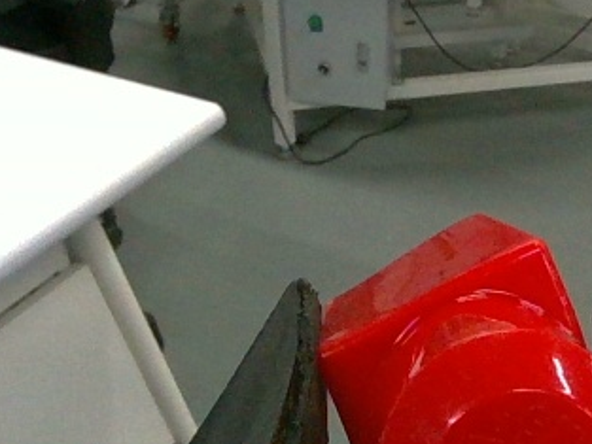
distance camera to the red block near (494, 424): 0.073 meters
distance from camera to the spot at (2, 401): 0.761 meters
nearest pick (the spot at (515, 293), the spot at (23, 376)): The spot at (515, 293)
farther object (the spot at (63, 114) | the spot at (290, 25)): The spot at (290, 25)
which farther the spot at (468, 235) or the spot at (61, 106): The spot at (61, 106)
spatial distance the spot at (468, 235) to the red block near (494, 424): 0.034 meters
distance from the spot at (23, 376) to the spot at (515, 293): 0.755 meters
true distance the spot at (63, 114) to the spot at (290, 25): 1.203 meters
